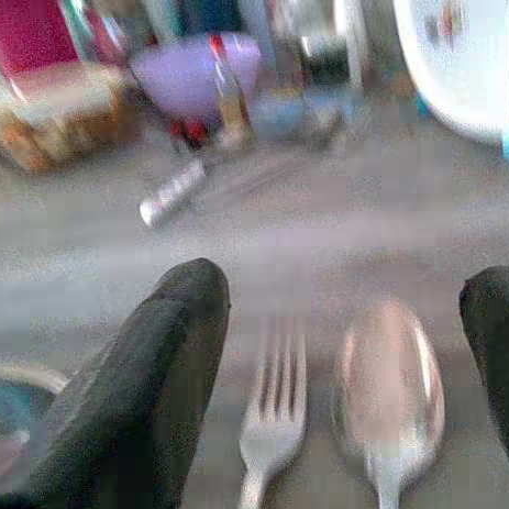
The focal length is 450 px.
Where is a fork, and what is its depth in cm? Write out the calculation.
Location: (269, 418)
Edges: (241, 426), (304, 436)
Apparent size = sqrt((304 - 241)**2 + (436 - 426)**2) = 64 px
Real size ~ 2.4 cm
Distance from the camera = focal length * real size / apparent size = 450 * 2.4 / 64 = 16.9 cm
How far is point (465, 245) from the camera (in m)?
0.246
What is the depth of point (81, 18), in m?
0.557
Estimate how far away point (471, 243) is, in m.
0.247
